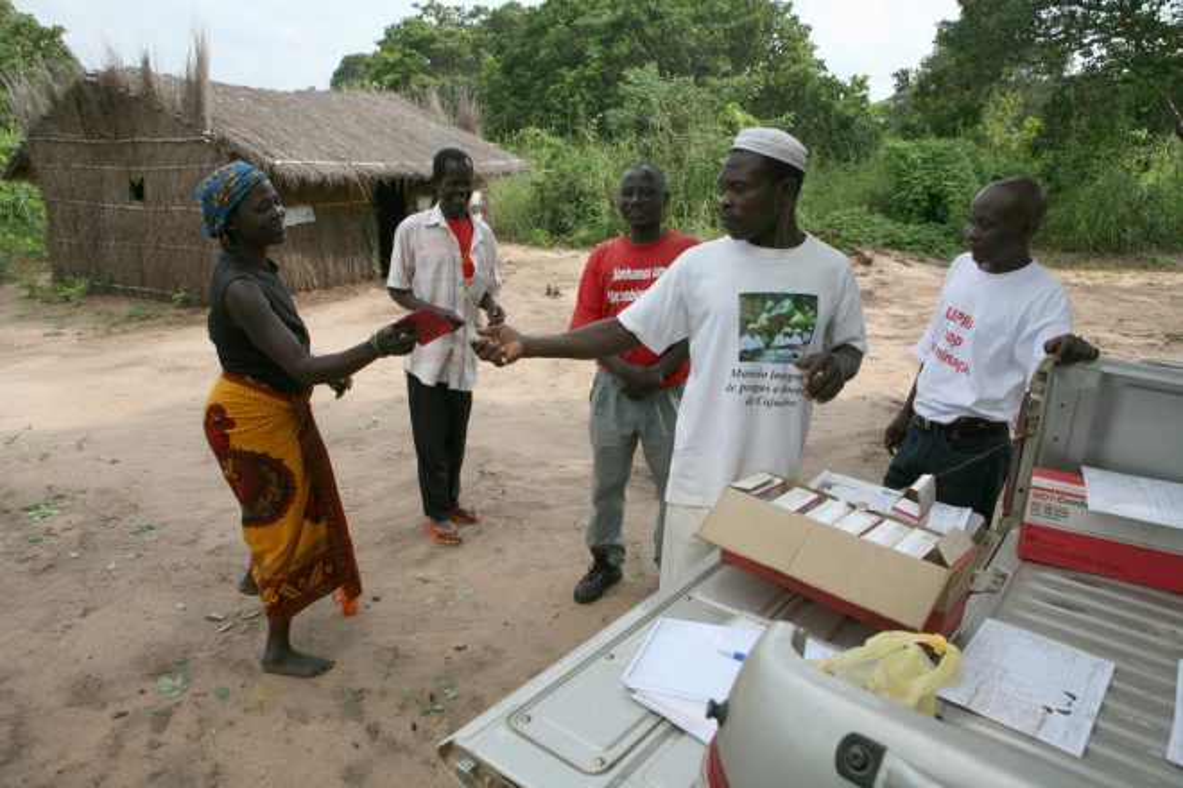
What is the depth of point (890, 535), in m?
1.643
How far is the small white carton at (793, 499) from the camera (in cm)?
178.8
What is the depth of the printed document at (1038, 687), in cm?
143.2
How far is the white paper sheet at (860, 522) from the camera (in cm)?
168.5
